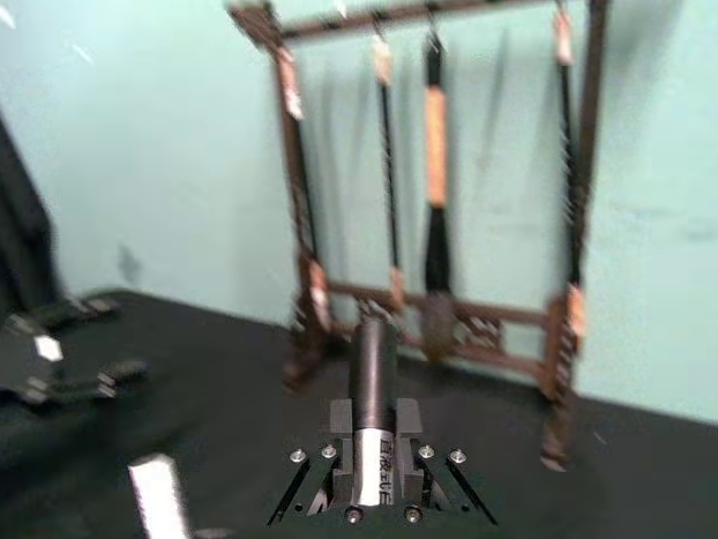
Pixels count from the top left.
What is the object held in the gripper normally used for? Writing or marking
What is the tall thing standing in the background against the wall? A wooden brush rack
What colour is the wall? The wall is a pale blue-green.
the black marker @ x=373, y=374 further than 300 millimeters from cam No
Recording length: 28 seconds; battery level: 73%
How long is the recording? 28 seconds
